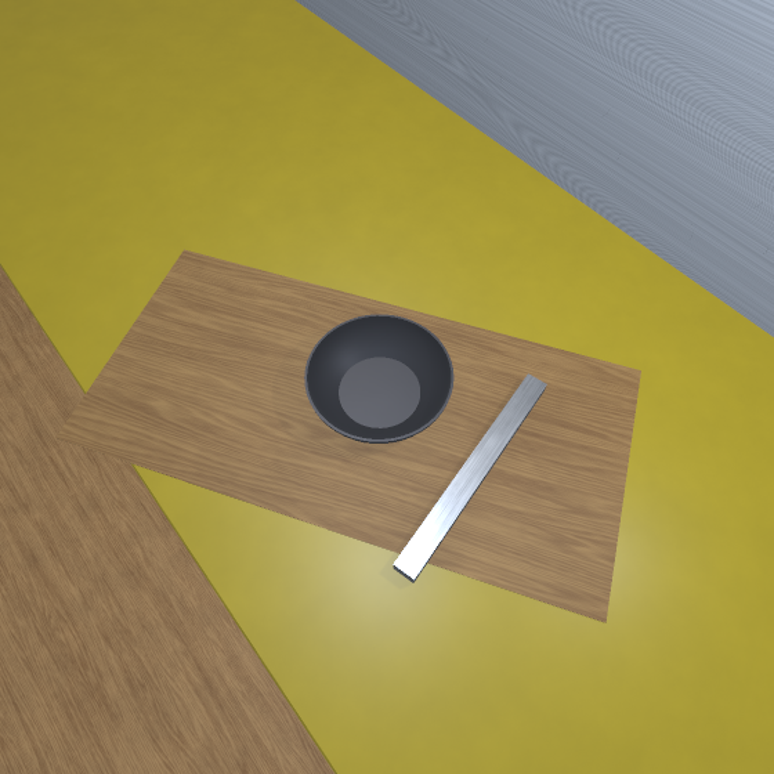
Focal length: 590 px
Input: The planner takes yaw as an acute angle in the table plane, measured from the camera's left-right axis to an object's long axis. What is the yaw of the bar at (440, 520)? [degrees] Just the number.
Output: 54
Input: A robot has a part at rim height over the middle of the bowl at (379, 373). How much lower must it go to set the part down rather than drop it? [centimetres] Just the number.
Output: 4.0
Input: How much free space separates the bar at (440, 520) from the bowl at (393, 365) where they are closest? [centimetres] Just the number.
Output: 5.3
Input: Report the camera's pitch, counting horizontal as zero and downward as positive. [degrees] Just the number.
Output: 60
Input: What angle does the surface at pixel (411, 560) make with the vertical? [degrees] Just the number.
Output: 90
